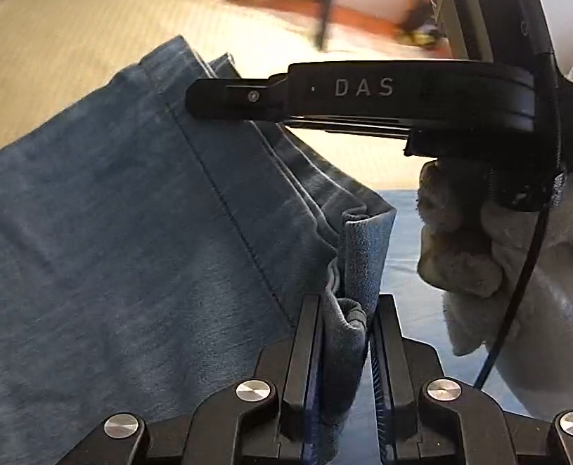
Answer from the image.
- which is nearer, point (x=351, y=20) or point (x=507, y=88)
- point (x=507, y=88)
- what depth is point (x=256, y=15) at
Answer in inches.
- 20.8 inches
- If I'm looking through this camera, how far away is point (x=154, y=452)? Answer in inches.
- 2.8 inches
- Compute the depth of point (x=391, y=364) in camera coordinates. Answer in inches.
- 3.4 inches
